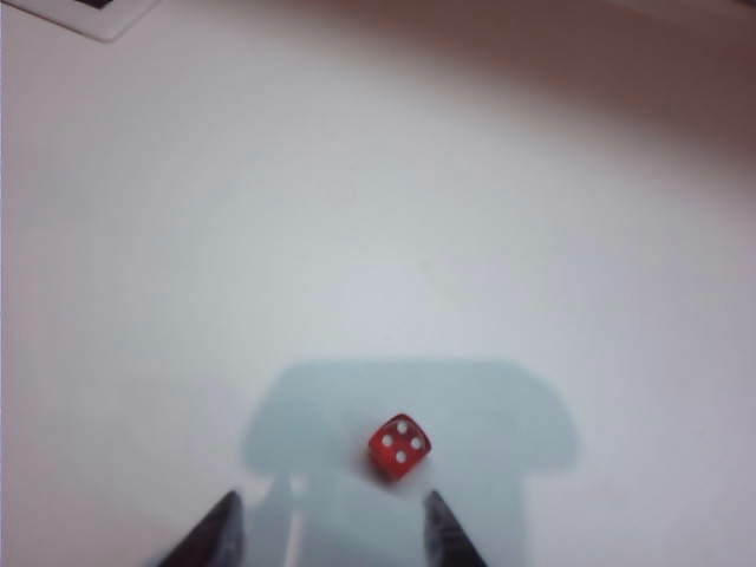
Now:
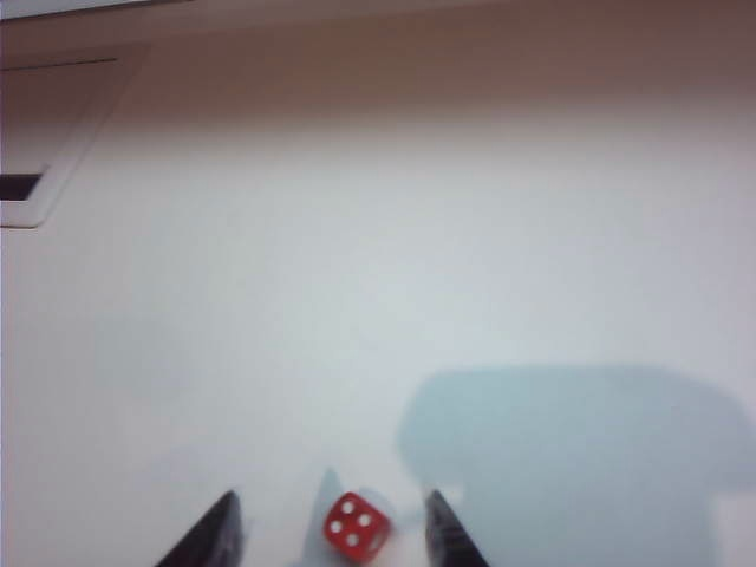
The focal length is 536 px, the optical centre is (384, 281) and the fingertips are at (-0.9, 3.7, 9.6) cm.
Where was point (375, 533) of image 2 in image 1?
[420, 457]
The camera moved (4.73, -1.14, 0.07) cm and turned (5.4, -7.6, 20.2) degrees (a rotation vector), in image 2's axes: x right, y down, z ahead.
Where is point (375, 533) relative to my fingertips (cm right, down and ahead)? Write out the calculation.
Match in image 1: (420, 457)
Lens distortion: small
Corrected for the turn = (420, 457) rotated by (-5.4, 7.6, -20.2) degrees = (566, 481)
Disparity in x = 566 - 375 = 191 px
Pixels from centre = 566 - 384 = 182 px
Depth = (focal length · move right - pixels from centre · move ahead) / disparity = (536 · 4.73 - 182 · 0.07) / 191 = (2535.28 - 12.74) / 191 = 2522.54 / 191 = 13.2 cm
Right of the camera = (x - centre x) · depth / focal length = (375 - 384) · 13.2 / 536 = -0.2 cm
Down from the camera = (y - centre y) · depth / focal length = (533 - 281) · 13.2 / 536 = 6.2 cm
From the fingertips = (right, down, depth) - fingertips = (-0.2, 6.2, 13.2) - (-0.9, 3.7, 9.6) = (0.7, 2.5, 3.6) cm
Between the fingers? no
